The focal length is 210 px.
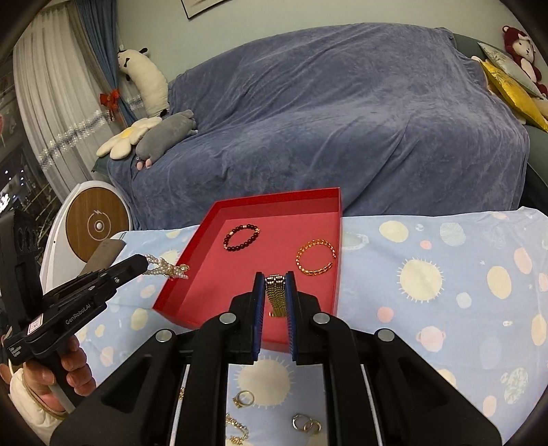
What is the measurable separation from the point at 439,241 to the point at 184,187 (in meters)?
0.964

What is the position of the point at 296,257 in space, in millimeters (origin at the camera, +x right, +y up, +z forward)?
(32, -51, 306)

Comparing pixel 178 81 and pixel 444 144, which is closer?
pixel 444 144

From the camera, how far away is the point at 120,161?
1.000m

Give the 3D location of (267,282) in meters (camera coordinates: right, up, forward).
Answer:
(-0.004, -0.036, 0.123)

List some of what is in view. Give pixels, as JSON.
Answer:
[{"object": "gold watch-band bracelet", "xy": [276, 297]}, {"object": "pearl bracelet", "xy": [168, 269]}, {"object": "dark bead bracelet", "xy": [241, 237]}, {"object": "gold chain bangle", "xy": [315, 258]}, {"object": "red tray", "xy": [335, 262]}]

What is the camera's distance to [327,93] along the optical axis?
851 mm

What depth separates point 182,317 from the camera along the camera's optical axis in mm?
276

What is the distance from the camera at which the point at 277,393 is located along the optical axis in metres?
0.171

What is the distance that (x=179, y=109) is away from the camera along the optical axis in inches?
50.01

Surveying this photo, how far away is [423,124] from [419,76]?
45.9cm

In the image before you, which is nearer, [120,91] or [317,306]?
[317,306]

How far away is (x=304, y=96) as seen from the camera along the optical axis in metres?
0.893

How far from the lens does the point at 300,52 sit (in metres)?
0.847

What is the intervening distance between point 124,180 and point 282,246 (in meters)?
1.197

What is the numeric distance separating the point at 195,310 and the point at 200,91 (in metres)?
1.435

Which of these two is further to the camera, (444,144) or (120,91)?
(120,91)

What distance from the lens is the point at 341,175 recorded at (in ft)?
2.240
